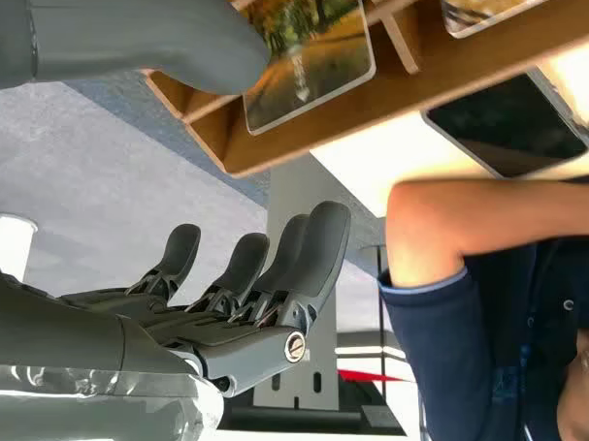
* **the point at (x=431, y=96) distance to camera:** 11.8 centimetres
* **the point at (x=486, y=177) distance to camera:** 35.1 centimetres
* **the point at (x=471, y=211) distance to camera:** 33.7 centimetres
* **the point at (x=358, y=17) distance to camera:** 11.1 centimetres
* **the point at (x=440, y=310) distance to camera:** 35.4 centimetres
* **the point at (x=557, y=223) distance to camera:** 32.8 centimetres
